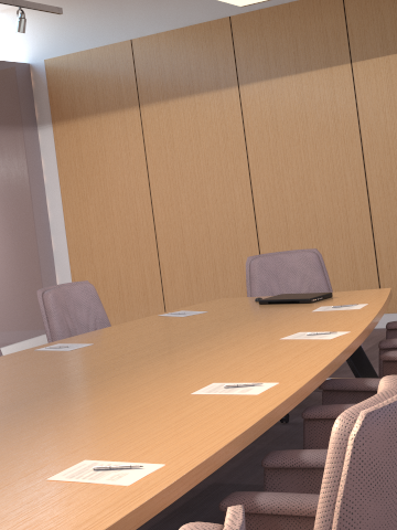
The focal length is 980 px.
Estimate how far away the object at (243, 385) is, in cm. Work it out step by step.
Edges: (224, 385), (262, 385)
Real size ≈ 12.1 cm
Apparent size = 262 - 224 = 38 px
Depth = focal length × real size / apparent size = 980 × 12.1 / 38 = 312.1 cm
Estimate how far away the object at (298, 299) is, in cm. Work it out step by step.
Edges: (256, 299), (332, 297)
Real size ≈ 40.7 cm
Apparent size = √((332 - 256)² + (299 - 297)²) = 76 px
Depth = focal length × real size / apparent size = 980 × 40.7 / 76 = 524.8 cm
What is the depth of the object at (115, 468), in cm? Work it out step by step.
Edges: (92, 469), (143, 466)
Real size ≈ 12.2 cm
Apparent size = √((143 - 92)² + (469 - 466)²) = 51 px
Depth = focal length × real size / apparent size = 980 × 12.2 / 51 = 234.4 cm
